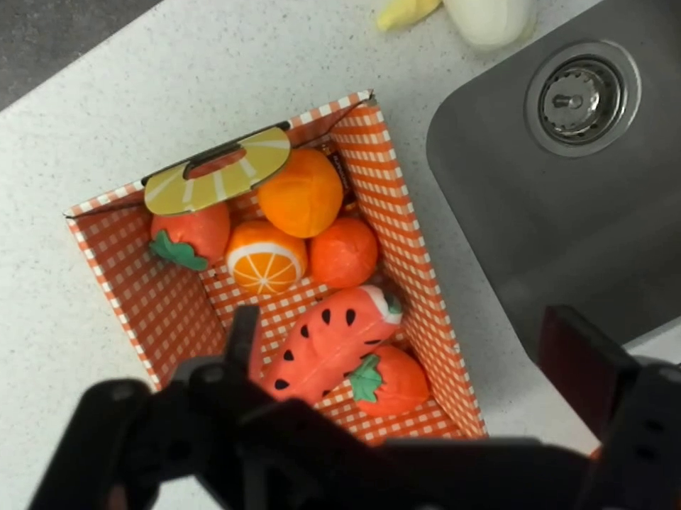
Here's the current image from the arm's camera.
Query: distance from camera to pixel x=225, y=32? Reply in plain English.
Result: Roughly 34.4 cm.
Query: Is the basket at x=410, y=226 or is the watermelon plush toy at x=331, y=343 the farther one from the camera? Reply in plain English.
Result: The watermelon plush toy is the farther one.
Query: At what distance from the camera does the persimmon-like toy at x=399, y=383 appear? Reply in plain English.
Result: It's about 38.4 cm away.
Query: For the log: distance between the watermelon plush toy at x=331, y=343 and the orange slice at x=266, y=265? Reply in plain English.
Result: Estimated: 7.3 cm.
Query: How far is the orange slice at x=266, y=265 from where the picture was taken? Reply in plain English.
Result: I'd say 34.0 cm.
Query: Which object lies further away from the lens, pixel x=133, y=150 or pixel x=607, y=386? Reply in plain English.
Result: Pixel x=133, y=150 is more distant.
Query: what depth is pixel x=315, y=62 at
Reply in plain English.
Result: Its depth is about 35.6 cm.
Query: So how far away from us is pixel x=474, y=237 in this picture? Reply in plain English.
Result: Pixel x=474, y=237 sits about 41.3 cm away.
